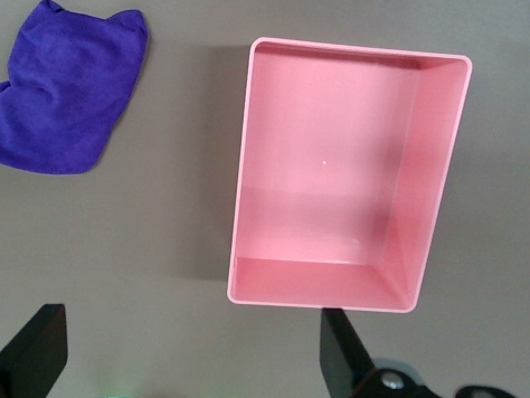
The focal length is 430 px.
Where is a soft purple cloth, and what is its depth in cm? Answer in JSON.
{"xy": [48, 120], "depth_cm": 55.7}
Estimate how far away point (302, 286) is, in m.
0.58
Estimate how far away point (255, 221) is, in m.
0.62
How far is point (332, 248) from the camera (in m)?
0.63
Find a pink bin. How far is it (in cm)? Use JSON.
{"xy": [351, 125], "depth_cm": 58.2}
